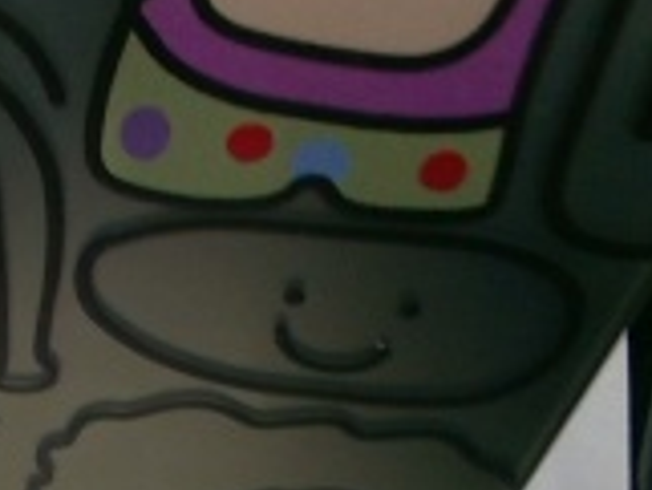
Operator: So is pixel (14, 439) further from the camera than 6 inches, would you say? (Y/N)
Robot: N
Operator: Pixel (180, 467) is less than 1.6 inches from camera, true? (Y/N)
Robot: N
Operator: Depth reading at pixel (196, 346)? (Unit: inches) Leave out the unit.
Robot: 3.4
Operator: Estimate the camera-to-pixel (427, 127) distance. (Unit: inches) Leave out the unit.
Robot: 2.9
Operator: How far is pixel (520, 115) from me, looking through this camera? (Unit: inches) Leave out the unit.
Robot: 2.9
